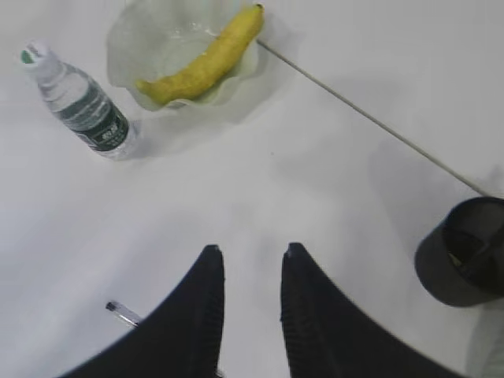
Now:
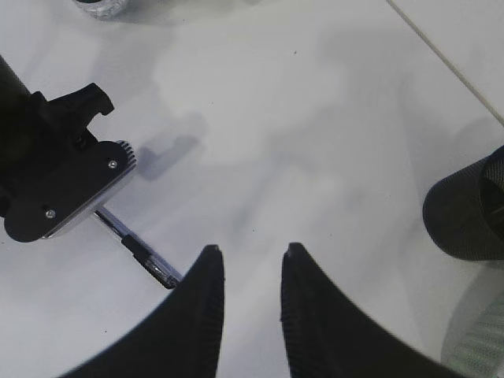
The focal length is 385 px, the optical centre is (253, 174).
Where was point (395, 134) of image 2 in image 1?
[376, 206]
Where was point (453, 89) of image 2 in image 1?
[414, 160]
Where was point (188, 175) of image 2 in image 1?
hidden
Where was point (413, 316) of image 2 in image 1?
hidden
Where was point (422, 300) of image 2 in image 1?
[435, 350]
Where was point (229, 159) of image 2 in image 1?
[242, 255]
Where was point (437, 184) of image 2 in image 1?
[421, 242]
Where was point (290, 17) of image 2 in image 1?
[269, 128]
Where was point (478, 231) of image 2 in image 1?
[456, 280]
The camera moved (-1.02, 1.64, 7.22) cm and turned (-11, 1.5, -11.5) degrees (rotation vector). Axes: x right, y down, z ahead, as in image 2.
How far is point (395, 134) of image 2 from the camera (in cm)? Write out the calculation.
Match in image 1: (376, 206)
Lens distortion: small
With the camera's turn undone = (376, 206) rotated by (11, -1.5, 11.5) degrees = (363, 155)
Shift in x = 363 − 395 = -32 px
Pixels from centre = 363 − 253 = 110 px
Depth = (focal length × move right − pixels from centre × move ahead) ÷ shift = (385 × (-1.02) − 110 × 7.22) ÷ (-32) = (-392.7 − 794.2) ÷ (-32) = -1186.9 ÷ (-32) = 37.1 cm
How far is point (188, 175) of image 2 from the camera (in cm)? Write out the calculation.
Match in image 1: hidden, so can't triangulate
Estimated depth ≈ 38.1 cm
